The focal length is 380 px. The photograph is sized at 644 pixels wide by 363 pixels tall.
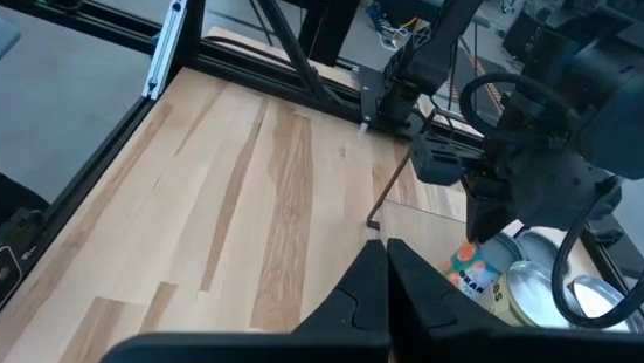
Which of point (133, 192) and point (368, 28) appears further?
point (368, 28)

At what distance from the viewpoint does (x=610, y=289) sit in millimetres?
318

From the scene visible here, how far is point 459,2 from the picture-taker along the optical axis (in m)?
0.51

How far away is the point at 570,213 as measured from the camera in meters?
0.27

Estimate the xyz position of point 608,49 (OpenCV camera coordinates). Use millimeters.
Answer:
(171, -79, 220)

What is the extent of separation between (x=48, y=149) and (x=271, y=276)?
143.2cm

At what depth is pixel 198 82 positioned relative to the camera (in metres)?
0.61

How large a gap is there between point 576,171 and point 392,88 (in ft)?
1.37

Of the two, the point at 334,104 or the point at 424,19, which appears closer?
the point at 334,104

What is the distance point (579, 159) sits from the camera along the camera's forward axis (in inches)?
10.41

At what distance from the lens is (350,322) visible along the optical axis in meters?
0.06

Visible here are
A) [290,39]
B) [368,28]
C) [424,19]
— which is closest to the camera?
[290,39]

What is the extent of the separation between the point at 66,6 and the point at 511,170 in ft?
2.21

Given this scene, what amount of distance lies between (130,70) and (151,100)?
1.64 meters

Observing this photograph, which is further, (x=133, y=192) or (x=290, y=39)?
(x=290, y=39)

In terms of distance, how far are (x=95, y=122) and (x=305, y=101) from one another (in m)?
1.32

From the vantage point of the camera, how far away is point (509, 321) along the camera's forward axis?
0.931ft

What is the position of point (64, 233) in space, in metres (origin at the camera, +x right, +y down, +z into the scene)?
(-0.234, 0.048, 0.355)

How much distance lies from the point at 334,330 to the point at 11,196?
0.67 m

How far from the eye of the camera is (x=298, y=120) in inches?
24.47

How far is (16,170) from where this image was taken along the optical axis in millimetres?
1335

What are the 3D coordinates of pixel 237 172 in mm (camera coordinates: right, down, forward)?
(-106, -11, 488)

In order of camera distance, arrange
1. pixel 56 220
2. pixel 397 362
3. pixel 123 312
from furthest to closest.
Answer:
pixel 56 220, pixel 123 312, pixel 397 362
